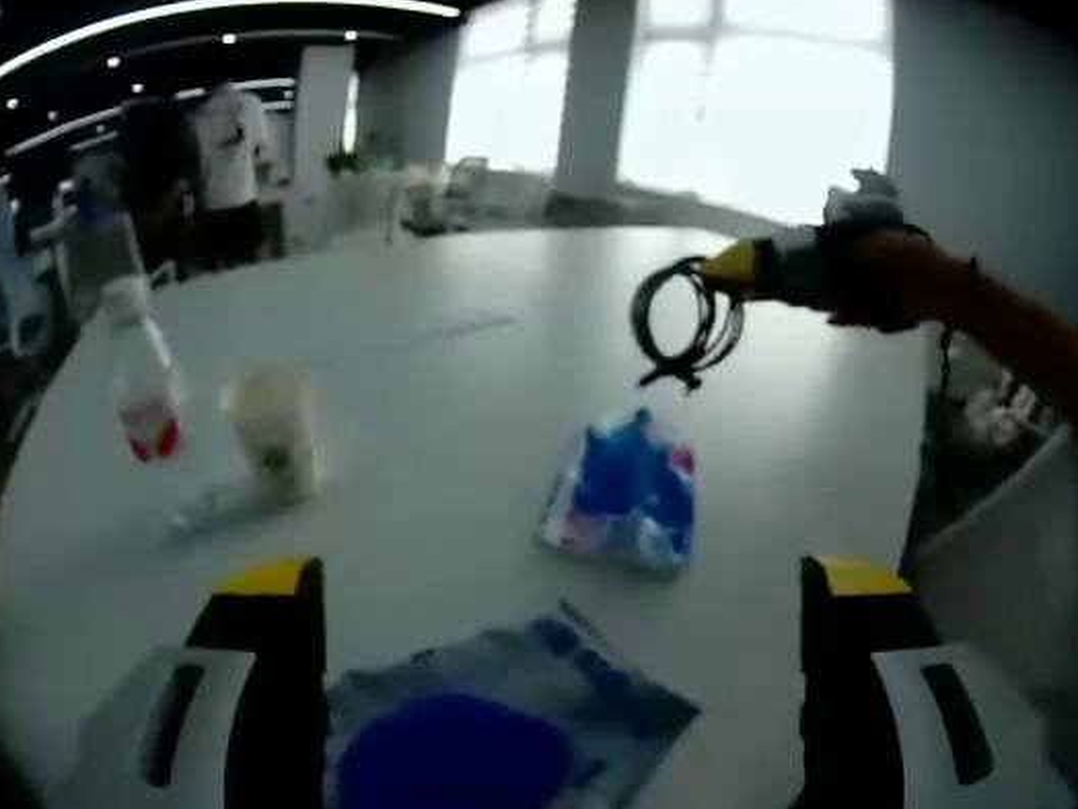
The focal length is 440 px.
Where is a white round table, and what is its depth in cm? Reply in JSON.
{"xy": [459, 410], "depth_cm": 40.0}
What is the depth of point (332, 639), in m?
0.183
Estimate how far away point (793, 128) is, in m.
1.802
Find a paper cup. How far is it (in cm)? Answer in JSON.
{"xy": [272, 429], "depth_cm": 23.2}
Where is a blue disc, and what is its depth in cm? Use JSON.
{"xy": [470, 750], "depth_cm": 13.7}
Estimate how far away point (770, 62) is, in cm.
174.1
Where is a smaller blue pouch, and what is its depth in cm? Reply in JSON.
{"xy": [624, 493], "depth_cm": 29.9}
